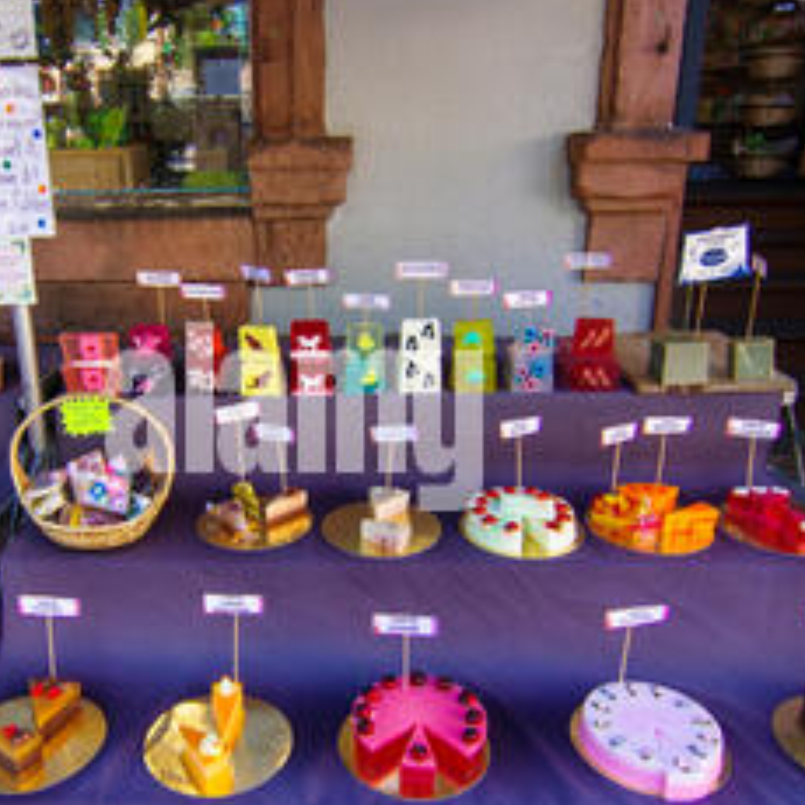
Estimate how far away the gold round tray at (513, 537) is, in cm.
244.3
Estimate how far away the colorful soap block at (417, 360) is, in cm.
265.0
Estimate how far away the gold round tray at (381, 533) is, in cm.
251.6
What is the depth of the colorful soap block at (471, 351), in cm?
269.7
